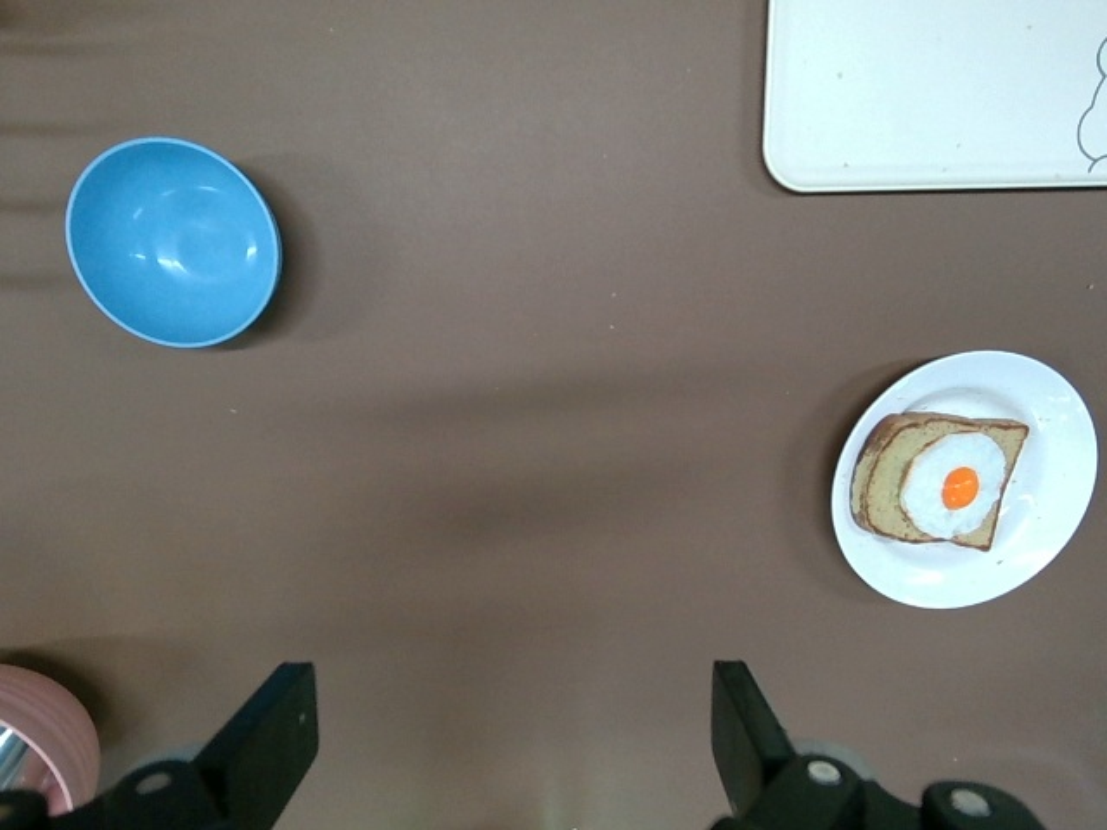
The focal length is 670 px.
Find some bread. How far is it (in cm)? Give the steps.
Position in the image: (896, 440)
Edge pixels: (931, 541), (944, 414)
Span in the image = √((944 - 931)² + (541 - 414)²) = 128 px
Physical span ≈ 10.8 cm
Depth = focal length · physical span / span in the image = 670 · 10.8 / 128 = 56.5 cm
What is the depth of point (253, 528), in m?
0.546
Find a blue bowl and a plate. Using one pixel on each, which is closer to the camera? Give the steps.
Blue bowl: at (170, 232), depth ≈ 47.4 cm
Plate: at (974, 384), depth ≈ 53.2 cm
Compare the depths: 47.4 < 53.2
Closer to the camera: blue bowl
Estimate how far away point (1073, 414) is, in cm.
54.2
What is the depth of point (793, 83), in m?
0.486
